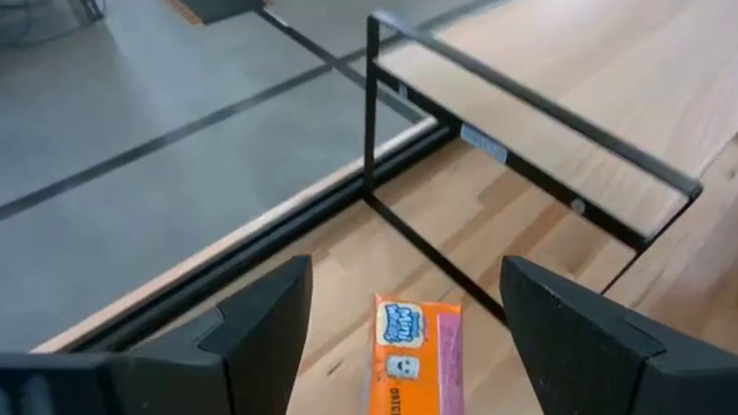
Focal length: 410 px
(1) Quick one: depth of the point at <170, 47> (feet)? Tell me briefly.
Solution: About 7.2 ft.
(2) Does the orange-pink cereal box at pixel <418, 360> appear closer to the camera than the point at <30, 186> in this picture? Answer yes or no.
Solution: Yes
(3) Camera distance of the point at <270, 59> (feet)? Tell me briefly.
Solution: 6.9 ft.
